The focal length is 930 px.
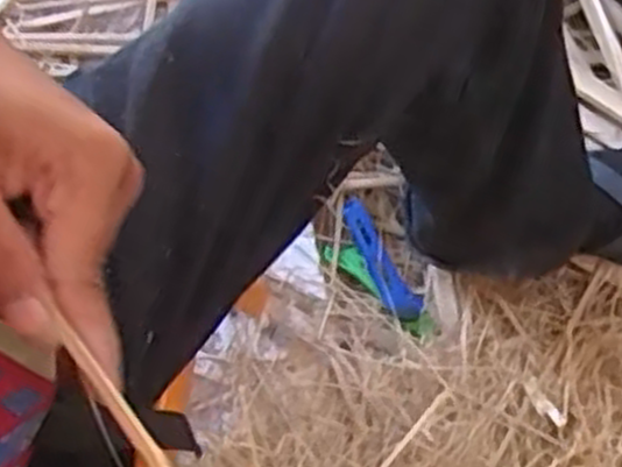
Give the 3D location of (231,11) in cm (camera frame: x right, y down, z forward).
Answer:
(-4.3, -12.2, 52.0)

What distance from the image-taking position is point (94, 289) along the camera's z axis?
318 mm

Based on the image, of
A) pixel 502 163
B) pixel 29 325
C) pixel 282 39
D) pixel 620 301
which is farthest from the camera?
pixel 620 301

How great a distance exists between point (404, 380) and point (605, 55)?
40.0 cm

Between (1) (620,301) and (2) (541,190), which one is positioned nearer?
(2) (541,190)

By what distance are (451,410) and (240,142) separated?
38.4cm

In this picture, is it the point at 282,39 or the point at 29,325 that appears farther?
the point at 282,39

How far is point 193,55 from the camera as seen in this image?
527mm

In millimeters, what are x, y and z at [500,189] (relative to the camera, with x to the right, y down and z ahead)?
(154, -36, 749)

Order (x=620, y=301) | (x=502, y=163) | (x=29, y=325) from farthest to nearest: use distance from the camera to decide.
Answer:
(x=620, y=301), (x=502, y=163), (x=29, y=325)

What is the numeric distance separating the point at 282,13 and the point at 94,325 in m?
0.252

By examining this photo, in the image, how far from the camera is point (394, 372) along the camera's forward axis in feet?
2.813

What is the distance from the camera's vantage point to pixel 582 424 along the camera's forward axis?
79.3cm

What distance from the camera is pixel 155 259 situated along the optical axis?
0.547 meters

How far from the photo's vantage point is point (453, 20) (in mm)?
489

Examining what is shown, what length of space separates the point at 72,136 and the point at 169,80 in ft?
0.708

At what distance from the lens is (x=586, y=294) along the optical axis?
33.99 inches

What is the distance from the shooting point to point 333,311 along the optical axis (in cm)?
89.9

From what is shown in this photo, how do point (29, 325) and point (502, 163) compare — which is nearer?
point (29, 325)

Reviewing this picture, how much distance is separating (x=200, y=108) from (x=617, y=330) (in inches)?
19.45

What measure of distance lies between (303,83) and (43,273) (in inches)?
9.44

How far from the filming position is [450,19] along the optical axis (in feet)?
1.604

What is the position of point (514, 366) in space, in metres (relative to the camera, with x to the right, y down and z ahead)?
(0.187, 0.122, 0.844)
